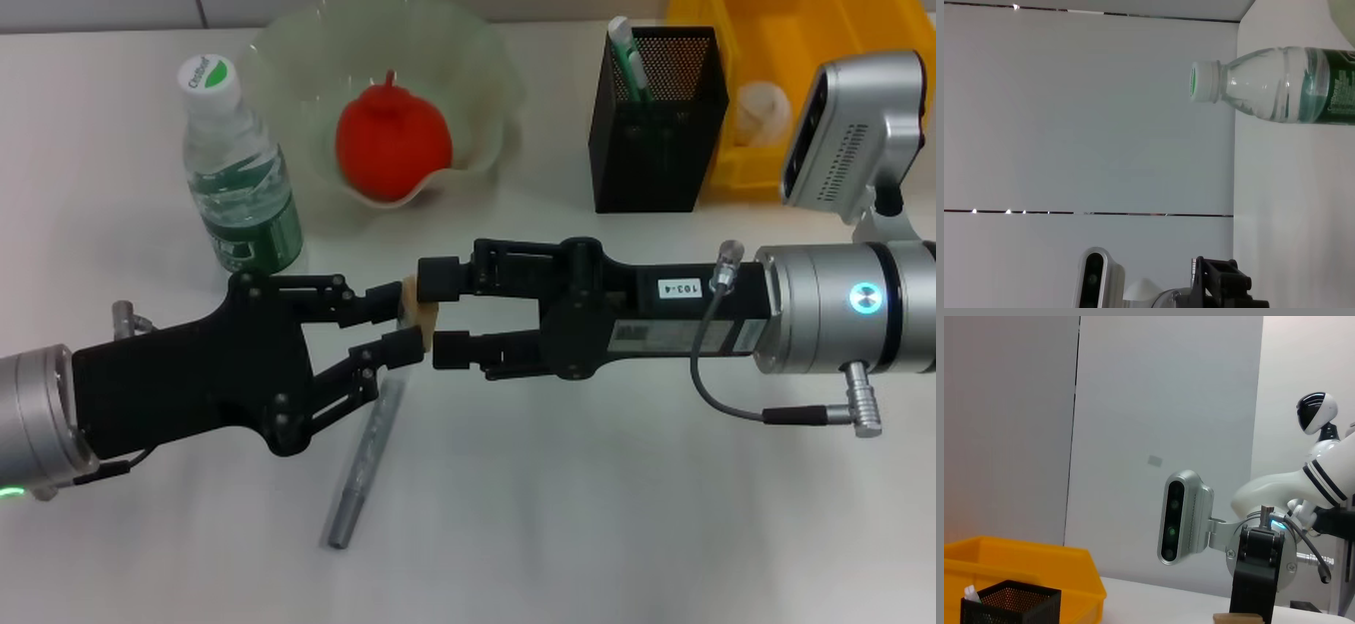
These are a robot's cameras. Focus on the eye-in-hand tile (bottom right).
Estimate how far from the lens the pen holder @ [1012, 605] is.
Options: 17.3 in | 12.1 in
17.3 in
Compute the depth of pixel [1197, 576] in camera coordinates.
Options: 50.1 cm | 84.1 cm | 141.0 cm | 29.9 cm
84.1 cm
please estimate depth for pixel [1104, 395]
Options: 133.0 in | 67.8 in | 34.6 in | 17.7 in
34.6 in
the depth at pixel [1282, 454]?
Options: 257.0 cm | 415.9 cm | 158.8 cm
257.0 cm
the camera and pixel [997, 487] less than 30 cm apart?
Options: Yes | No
No
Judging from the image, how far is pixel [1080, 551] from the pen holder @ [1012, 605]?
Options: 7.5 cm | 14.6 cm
14.6 cm
